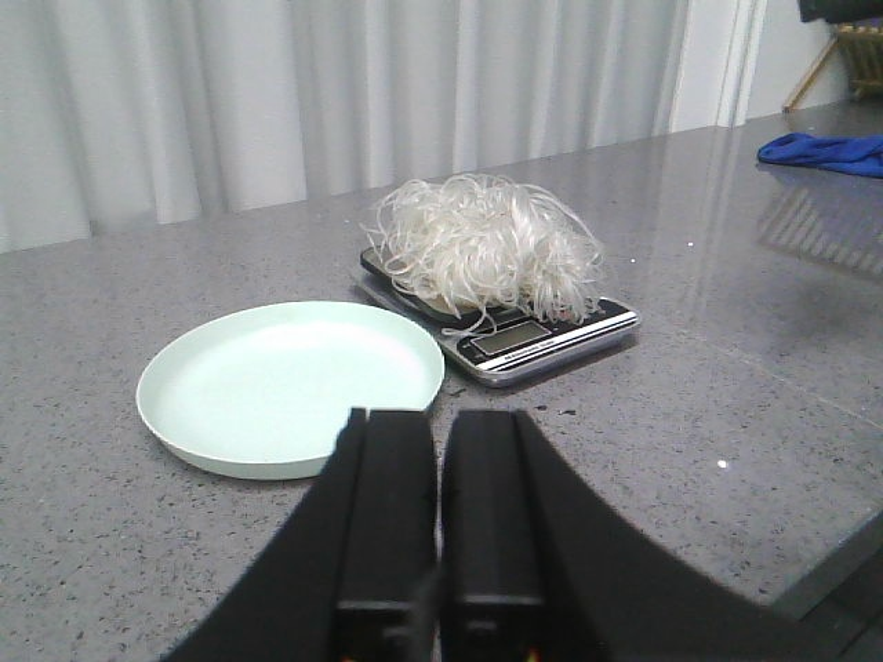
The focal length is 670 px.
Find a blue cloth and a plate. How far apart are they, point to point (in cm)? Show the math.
Blue cloth: pixel (842, 155), depth ≈ 92.9 cm
Plate: pixel (250, 396), depth ≈ 42.1 cm
Difference in the image plane ≈ 71.1 cm
Depth difference = 92.9 - 42.1 = 50.8 cm
Distance = √(difference in the image plane² + depth difference²) = √(71.1² + 50.8²) = 87.4 cm
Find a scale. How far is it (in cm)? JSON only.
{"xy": [513, 348], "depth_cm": 44.4}
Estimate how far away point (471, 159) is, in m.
0.929
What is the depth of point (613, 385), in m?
0.444
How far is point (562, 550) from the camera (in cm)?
7.4
